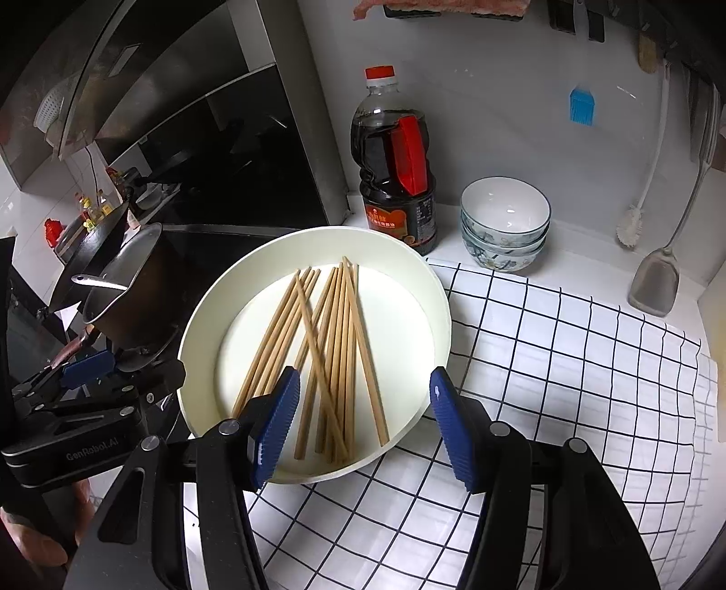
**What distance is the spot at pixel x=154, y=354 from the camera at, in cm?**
Approximately 31.9 centimeters.

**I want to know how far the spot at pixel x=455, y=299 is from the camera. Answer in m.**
Approximately 0.327 meters.

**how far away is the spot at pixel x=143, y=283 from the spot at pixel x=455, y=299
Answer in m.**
Somewhere around 0.392 meters.

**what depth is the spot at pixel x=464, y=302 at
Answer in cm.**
Estimated at 32.2 centimeters.

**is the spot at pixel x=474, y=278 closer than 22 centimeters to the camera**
No.

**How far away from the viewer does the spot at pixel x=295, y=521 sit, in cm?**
21.0 centimeters.

